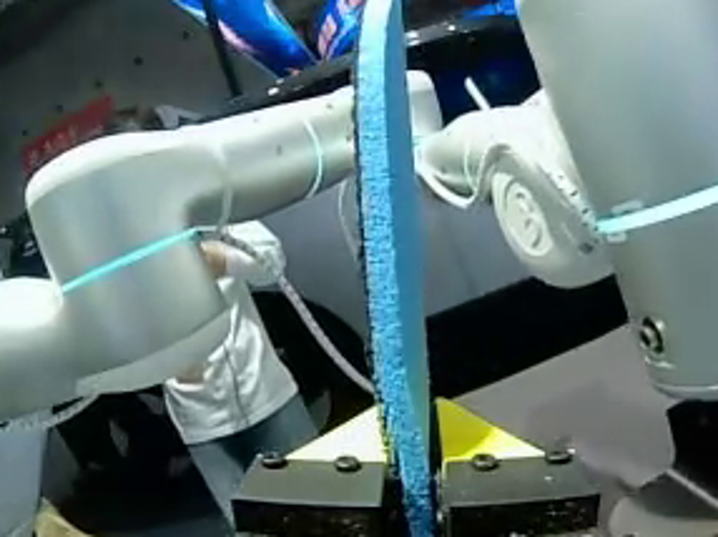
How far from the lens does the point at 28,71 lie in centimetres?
562.4

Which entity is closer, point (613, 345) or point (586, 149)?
point (586, 149)

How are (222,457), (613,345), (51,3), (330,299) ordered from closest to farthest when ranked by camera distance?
(613,345)
(222,457)
(330,299)
(51,3)

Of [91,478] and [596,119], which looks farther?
[91,478]

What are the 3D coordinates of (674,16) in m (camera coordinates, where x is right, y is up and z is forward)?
(0.102, 0.081, 0.137)

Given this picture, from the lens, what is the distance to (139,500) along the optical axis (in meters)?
3.35

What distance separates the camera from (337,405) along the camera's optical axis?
110.40 inches

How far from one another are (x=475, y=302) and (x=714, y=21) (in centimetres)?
264.3

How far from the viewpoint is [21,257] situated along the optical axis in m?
3.00

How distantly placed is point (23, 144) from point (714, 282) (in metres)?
7.32

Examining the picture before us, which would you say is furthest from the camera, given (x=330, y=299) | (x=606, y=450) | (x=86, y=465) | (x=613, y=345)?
(x=86, y=465)

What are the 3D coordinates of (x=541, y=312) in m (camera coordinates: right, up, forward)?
(0.956, -0.244, 2.703)

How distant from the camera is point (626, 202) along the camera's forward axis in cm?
16.7

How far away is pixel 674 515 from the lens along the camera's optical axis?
6.99 inches

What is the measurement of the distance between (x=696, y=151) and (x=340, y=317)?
2.59m

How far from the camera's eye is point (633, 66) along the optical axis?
0.487 ft

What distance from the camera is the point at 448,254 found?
2.66 m

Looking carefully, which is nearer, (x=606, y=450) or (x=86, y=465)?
(x=606, y=450)

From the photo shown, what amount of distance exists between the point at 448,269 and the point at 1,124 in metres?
6.26

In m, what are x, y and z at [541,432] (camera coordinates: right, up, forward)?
(0.274, -0.260, 0.763)

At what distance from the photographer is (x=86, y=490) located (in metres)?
3.67

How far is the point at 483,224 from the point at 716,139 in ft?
8.28
